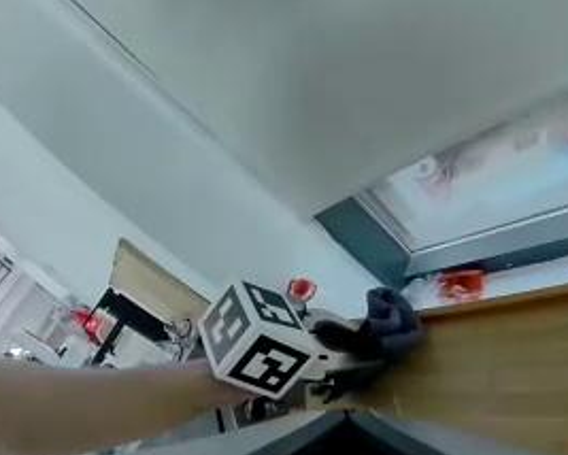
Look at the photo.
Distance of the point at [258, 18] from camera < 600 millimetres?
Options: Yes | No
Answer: Yes
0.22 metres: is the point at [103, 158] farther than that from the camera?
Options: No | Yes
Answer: Yes
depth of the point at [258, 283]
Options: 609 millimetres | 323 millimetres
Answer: 609 millimetres
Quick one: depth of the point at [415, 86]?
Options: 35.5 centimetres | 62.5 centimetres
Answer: 35.5 centimetres
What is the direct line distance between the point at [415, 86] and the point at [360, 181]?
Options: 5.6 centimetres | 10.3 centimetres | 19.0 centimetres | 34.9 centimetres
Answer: 19.0 centimetres
